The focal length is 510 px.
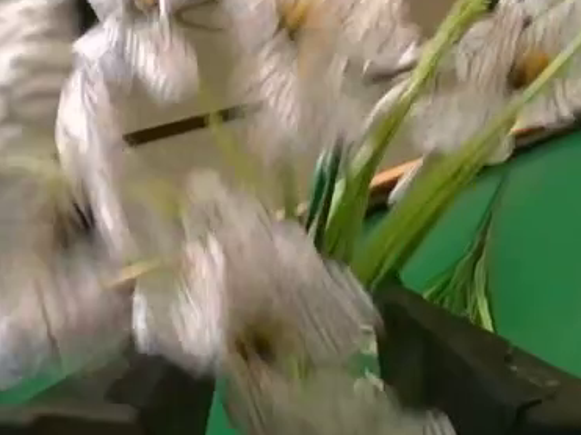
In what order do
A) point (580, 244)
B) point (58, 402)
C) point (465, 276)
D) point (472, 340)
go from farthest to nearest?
point (580, 244)
point (465, 276)
point (472, 340)
point (58, 402)

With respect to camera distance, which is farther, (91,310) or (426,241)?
(426,241)

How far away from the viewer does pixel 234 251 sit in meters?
0.057

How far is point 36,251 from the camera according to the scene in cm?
6.5

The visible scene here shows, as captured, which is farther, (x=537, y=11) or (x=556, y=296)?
(x=556, y=296)

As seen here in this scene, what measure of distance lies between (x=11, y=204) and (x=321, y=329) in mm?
43

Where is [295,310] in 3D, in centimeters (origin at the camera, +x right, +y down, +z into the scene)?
(0.0, 1.1, 5.9)

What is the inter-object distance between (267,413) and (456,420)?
0.030 meters

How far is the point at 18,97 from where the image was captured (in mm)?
64

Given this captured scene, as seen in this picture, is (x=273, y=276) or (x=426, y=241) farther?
(x=426, y=241)

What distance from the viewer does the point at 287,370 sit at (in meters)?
0.060

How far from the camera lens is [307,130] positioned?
76mm

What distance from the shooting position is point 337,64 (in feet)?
0.245

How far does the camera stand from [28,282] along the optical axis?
64 millimetres

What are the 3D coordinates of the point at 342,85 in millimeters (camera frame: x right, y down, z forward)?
(7, -20, 76)

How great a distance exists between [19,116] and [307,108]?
0.040 m

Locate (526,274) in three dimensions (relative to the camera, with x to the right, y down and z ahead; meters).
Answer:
(0.206, 0.050, 0.461)

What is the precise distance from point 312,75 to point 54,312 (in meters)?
0.048

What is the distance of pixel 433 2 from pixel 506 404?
3.006 meters

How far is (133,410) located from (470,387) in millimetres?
43

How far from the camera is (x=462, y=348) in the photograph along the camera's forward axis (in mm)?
76

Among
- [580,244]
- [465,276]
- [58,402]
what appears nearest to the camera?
[58,402]

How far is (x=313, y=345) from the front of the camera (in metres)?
0.061
